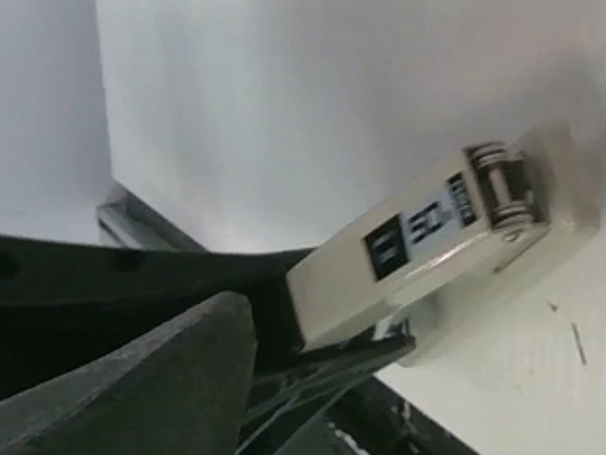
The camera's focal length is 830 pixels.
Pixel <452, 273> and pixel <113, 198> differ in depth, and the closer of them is pixel <452, 273>.
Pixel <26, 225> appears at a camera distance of 827 mm.
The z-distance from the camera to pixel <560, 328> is 240 mm.
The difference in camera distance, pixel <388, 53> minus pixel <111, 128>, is -440 mm.
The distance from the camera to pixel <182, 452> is 123 mm.
